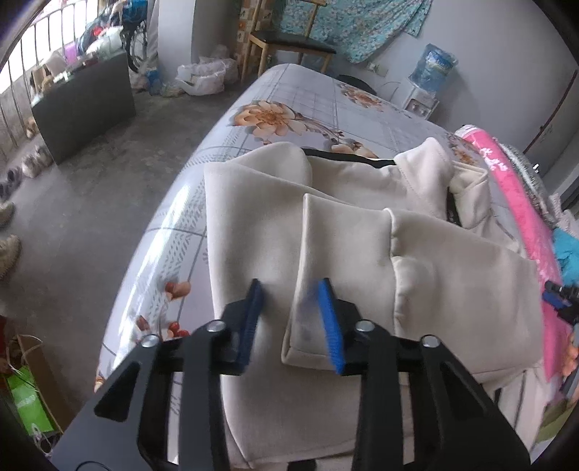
Q: Tell me if the point at column 445, row 124 is nearer to the camera than 3 meters.
A: Yes.
Q: Can you tell me whether the point at column 204, row 144 or the point at column 192, row 89 is closer to the camera?
A: The point at column 204, row 144.
Q: So how far away from us is the point at column 291, row 53 in this picture?
A: 1.25 meters.
Q: What's the distance to the point at column 374, row 57 from the camera position?
A: 1.26 meters.
Q: More than 2.9 meters between the camera and the point at column 409, row 110?
A: No.
Q: How far is the point at column 291, row 53 located from the point at column 445, row 124?
A: 1.50 meters.
Q: Give the depth of the point at column 207, row 63 relative to the camera.
A: 1.01 meters.
